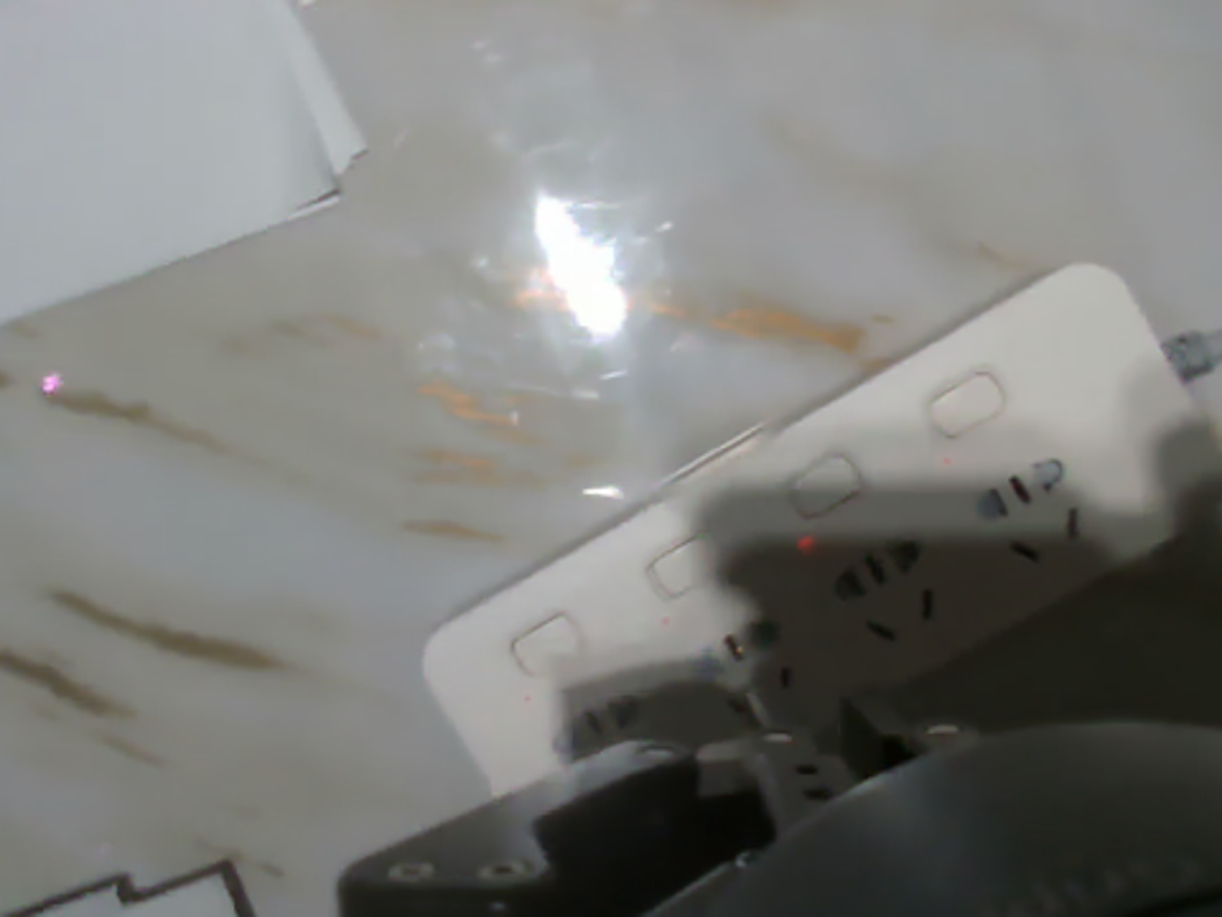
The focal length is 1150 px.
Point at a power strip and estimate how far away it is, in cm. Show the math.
Location: (871, 536)
Edge pixels: (473, 753), (1172, 371)
Apparent size = √((1172 - 473)² + (753 - 371)²) = 797 px
Real size ≈ 20.4 cm
Depth = focal length × real size / apparent size = 1150 × 20.4 / 797 = 29.4 cm
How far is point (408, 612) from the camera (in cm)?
32.9
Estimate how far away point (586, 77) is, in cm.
31.6
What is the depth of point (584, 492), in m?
0.33
